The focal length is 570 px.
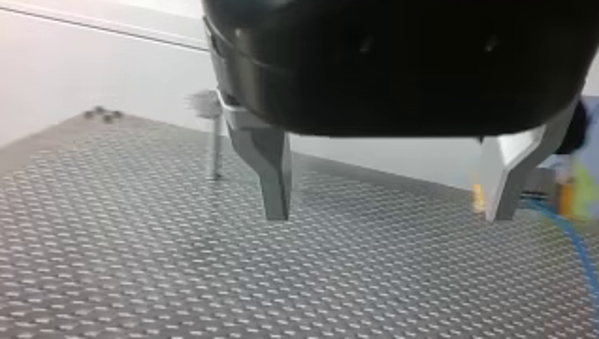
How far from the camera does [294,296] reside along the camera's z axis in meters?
0.526

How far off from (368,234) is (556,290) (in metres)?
0.214

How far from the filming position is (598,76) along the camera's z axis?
1317mm

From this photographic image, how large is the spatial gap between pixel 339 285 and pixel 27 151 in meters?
0.437

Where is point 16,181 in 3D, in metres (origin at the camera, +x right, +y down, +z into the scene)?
(-0.311, 0.014, 0.658)

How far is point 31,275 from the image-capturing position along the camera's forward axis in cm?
50.4

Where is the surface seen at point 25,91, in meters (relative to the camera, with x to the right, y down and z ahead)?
(-0.669, -0.191, 1.472)

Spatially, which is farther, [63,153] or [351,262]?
[63,153]

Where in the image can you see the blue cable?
[598, 306]

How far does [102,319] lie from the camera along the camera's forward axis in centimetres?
46.3

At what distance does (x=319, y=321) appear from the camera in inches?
19.53

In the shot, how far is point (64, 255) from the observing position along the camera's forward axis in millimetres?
540

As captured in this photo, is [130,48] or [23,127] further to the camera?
[23,127]

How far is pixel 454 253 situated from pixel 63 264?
40.6 cm

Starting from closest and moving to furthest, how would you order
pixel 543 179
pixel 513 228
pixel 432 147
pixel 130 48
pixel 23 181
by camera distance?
pixel 543 179 < pixel 23 181 < pixel 513 228 < pixel 432 147 < pixel 130 48

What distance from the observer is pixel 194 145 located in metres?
0.840

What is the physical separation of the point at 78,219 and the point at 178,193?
12.2 centimetres

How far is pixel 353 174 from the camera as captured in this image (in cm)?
83.2
